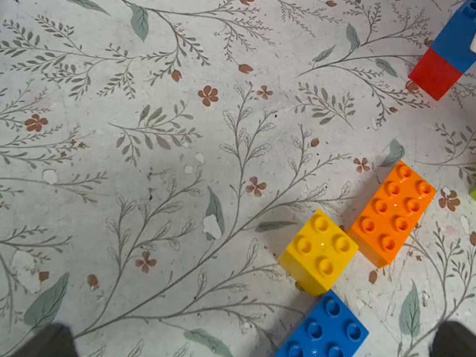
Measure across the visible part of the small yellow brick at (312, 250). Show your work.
True size: about 3.2 cm
Edge pixels: (295, 236), (341, 274)
Apparent size = sqrt((341 - 295)^2 + (274 - 236)^2) = 60 px
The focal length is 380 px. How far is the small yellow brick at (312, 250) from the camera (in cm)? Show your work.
Distance from the camera = focal length * true size / apparent size = 380 * 3.2 / 60 = 20.3 cm
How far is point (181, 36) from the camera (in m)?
0.323
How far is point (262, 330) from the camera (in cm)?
23.3
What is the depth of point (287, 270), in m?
0.246
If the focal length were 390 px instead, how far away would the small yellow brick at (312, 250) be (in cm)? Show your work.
Distance from the camera = focal length * true size / apparent size = 390 * 3.2 / 60 = 20.8 cm
